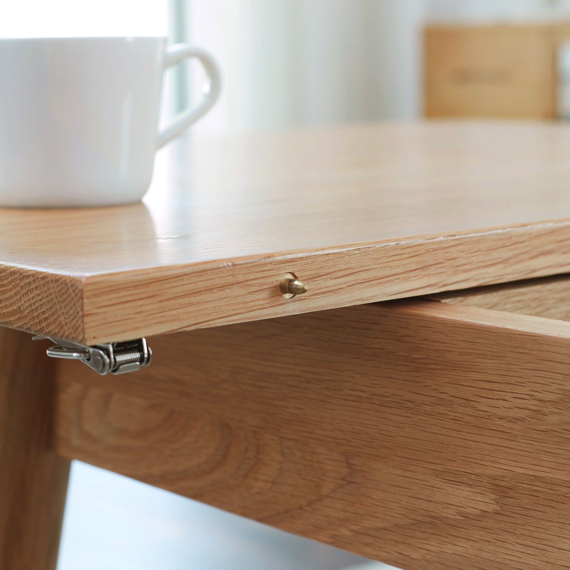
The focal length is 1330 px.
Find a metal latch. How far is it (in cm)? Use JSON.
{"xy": [103, 354], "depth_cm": 47.9}
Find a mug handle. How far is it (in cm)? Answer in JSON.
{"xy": [207, 100], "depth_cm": 68.3}
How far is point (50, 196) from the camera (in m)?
0.605
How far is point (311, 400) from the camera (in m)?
0.580
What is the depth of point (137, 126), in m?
0.613
